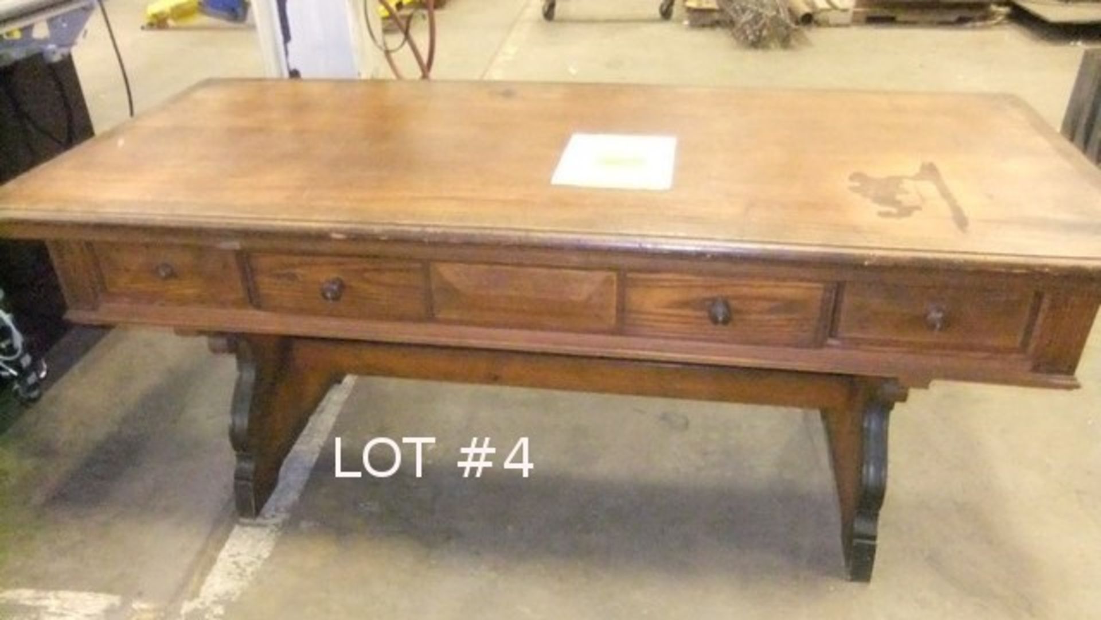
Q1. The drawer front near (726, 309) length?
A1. 1.1 feet

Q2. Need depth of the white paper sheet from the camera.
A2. 7.1 feet

